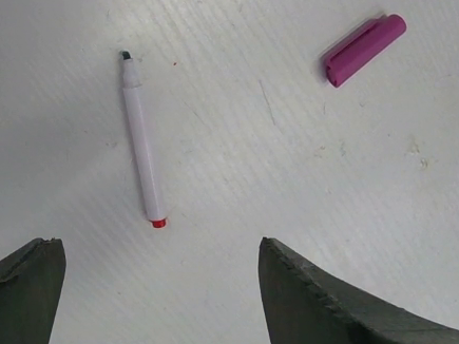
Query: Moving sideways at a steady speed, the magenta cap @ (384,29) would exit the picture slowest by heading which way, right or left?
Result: left
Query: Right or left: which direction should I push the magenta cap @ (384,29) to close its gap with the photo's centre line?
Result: left
